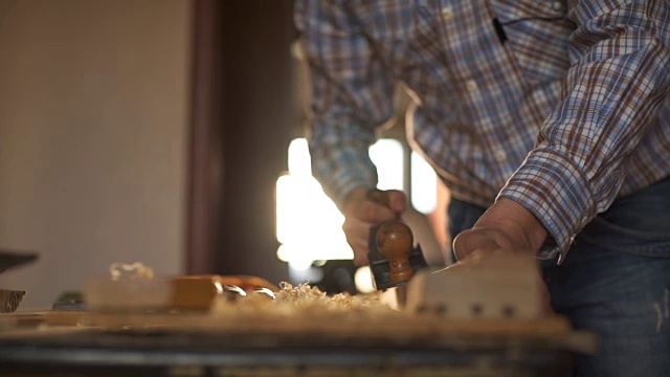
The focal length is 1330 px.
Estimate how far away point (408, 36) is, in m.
2.015
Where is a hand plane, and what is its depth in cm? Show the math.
Location: (392, 251)
Endpoints: (380, 191), (402, 304)
Apparent size = sqrt((402 - 380)^2 + (304 - 191)^2) = 115 px
Actual size ≈ 14.3 cm
Depth = focal length * actual size / apparent size = 1330 * 14.3 / 115 = 165.4 cm
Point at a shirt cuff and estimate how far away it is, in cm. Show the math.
Location: (553, 198)
Endpoints: (532, 152), (572, 242)
Apparent size = sqrt((572 - 532)^2 + (242 - 152)^2) = 98 px
Actual size ≈ 11.2 cm
Depth = focal length * actual size / apparent size = 1330 * 11.2 / 98 = 152.0 cm
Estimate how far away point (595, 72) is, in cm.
161.7
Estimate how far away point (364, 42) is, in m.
2.130
